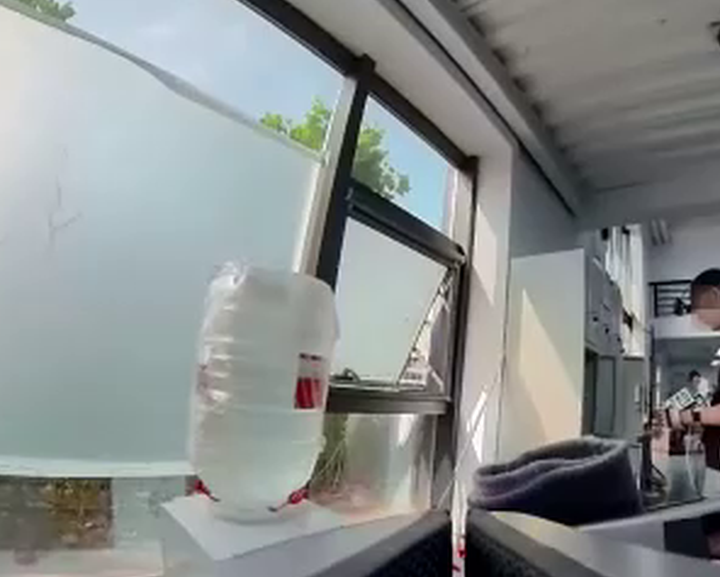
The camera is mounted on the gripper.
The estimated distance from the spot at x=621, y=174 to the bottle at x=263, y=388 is 300cm.
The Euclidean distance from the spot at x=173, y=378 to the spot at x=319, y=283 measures 69cm.
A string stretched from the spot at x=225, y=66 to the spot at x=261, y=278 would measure 109cm.
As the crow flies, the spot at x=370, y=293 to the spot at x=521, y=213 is 108cm.
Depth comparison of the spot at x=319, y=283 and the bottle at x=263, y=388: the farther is the spot at x=319, y=283.
